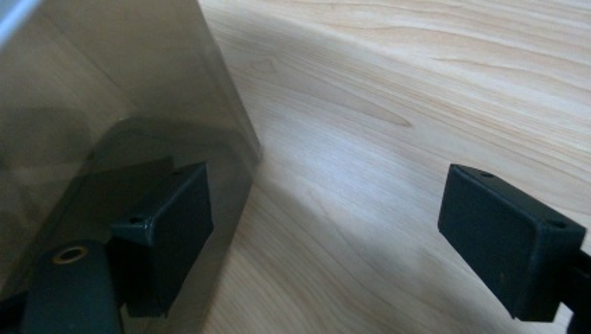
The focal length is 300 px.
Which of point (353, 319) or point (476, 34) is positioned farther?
point (476, 34)

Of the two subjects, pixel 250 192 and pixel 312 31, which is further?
pixel 312 31

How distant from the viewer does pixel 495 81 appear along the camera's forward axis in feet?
0.515

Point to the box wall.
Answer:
(103, 84)

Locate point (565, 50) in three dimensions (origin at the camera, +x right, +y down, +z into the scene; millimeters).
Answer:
(140, -60, 155)

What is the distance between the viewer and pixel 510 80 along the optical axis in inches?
6.11

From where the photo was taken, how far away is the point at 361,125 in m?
0.164

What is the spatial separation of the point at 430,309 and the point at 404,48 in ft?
0.468

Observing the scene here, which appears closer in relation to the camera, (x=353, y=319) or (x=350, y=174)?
(x=353, y=319)

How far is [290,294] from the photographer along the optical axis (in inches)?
5.27

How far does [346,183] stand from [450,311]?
0.226ft

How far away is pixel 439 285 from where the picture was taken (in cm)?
12.2

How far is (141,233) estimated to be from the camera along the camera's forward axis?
0.210 feet

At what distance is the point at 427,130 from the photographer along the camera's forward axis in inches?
6.05

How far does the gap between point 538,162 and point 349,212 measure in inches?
3.43

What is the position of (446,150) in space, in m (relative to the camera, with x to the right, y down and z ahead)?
(0.074, -0.008, 0.146)

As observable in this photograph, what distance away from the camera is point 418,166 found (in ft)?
0.480
